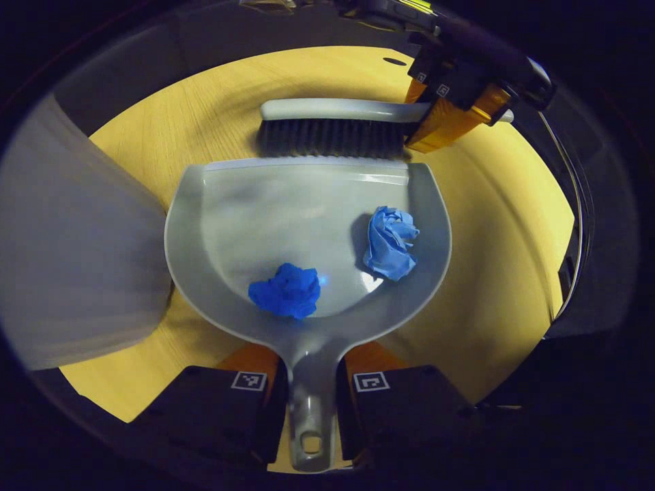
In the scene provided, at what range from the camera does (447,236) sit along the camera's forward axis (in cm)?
13.3

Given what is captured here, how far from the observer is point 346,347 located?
0.338ft

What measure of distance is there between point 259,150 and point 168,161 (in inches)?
3.96

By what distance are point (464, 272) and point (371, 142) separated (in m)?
0.149

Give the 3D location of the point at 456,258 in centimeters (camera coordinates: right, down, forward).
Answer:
(11.6, 1.3, 17.1)

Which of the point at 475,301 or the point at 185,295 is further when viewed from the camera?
the point at 475,301

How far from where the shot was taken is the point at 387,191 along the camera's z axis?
0.163m

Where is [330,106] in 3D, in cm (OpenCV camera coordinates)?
(0.4, -10.6, 11.9)

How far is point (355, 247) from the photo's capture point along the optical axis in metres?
0.156

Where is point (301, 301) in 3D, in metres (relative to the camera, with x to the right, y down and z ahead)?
(-0.016, 0.041, 0.133)

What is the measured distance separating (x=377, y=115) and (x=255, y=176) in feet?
0.343

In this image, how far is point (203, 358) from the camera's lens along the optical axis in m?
0.137

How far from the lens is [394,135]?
0.479ft

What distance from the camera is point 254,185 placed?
154mm

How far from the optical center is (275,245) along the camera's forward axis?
0.152 meters

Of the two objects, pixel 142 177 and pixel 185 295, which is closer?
pixel 185 295

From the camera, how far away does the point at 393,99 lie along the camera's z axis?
20.7 cm

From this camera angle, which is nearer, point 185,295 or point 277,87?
point 185,295

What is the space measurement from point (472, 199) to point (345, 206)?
0.460ft

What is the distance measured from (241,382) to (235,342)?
0.295 ft

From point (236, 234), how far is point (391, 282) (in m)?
0.120
